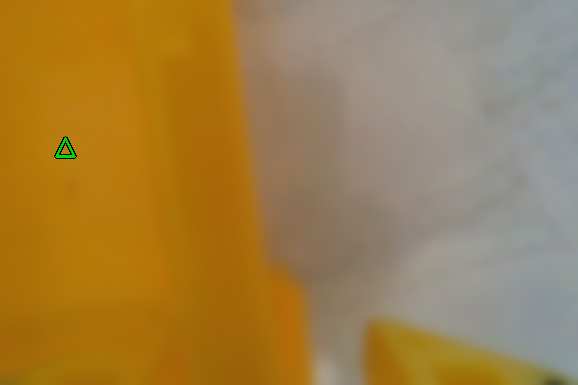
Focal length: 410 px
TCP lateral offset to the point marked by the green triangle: 0.06 meters left
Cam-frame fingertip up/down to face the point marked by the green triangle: up
